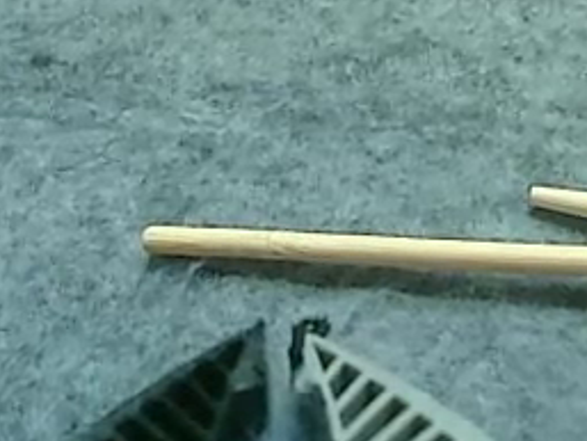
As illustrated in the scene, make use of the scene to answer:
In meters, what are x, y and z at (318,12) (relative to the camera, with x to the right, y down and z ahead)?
(0.006, -0.046, 0.226)

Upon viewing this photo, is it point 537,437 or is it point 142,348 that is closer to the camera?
point 537,437

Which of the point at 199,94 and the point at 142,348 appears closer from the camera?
the point at 142,348

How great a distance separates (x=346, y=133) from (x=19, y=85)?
0.249 ft

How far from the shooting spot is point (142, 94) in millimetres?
224

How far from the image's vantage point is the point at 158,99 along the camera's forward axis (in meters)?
0.22

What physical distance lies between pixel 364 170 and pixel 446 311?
0.113 ft

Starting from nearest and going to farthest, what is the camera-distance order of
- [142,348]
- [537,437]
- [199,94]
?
[537,437], [142,348], [199,94]

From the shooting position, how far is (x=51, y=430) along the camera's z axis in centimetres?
19.4

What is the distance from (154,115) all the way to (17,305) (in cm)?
4.9

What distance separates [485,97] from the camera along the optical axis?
0.684 ft

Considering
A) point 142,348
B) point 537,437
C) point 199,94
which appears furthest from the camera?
point 199,94

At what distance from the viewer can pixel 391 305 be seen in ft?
0.63

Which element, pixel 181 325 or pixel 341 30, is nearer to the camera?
pixel 181 325

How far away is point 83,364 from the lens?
19.8cm

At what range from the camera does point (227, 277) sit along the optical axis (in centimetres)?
20.0

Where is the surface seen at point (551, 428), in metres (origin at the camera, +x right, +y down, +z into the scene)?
(0.044, 0.035, 0.176)

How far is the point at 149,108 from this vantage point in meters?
0.22

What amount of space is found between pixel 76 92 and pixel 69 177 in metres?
0.02

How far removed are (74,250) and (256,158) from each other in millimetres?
41

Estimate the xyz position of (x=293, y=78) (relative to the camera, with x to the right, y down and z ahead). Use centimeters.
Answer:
(0.0, -3.0, 21.9)

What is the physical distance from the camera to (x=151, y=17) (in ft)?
0.77

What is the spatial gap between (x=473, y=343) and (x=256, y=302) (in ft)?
0.14
